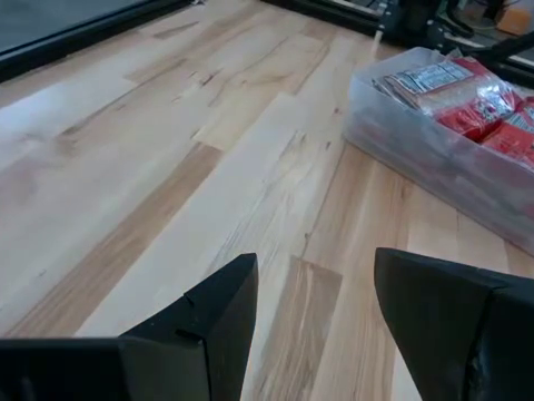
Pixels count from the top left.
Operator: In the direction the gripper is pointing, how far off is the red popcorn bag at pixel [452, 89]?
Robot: 31.0 cm
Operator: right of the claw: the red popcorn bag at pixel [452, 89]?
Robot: yes
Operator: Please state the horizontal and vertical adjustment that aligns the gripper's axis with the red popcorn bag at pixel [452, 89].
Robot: 17.3 cm to the right, 3.9 cm up
